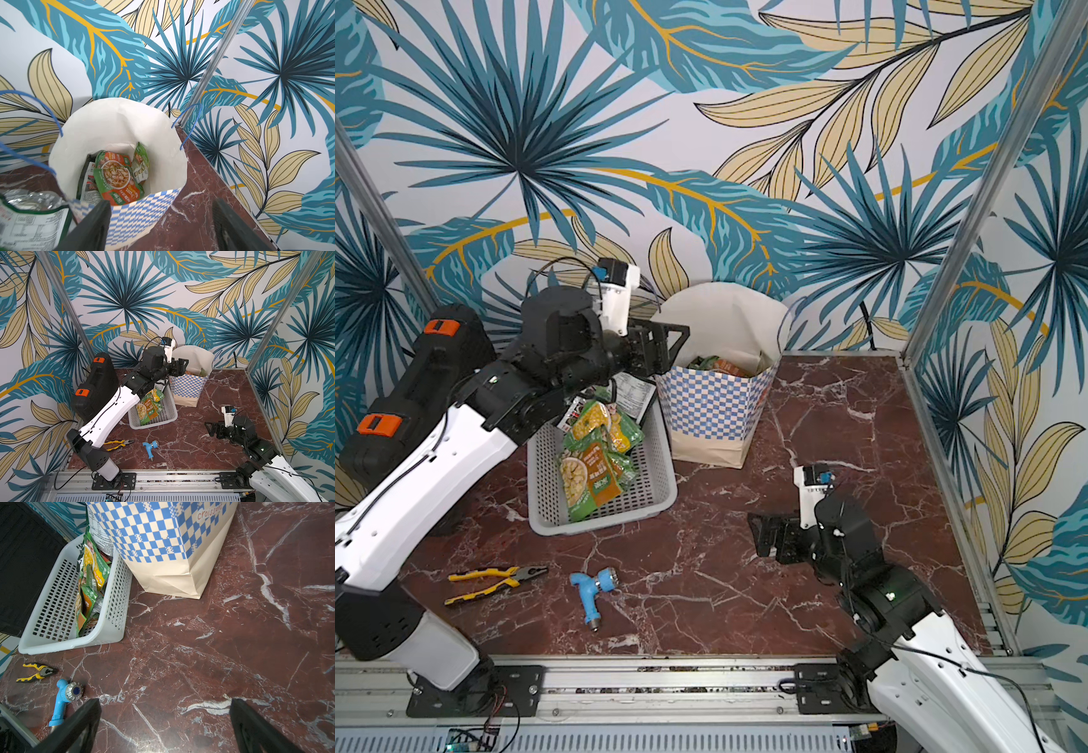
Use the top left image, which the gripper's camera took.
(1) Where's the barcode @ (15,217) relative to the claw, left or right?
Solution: The answer is left.
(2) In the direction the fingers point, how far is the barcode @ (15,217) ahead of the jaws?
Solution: Estimated 9.1 cm.
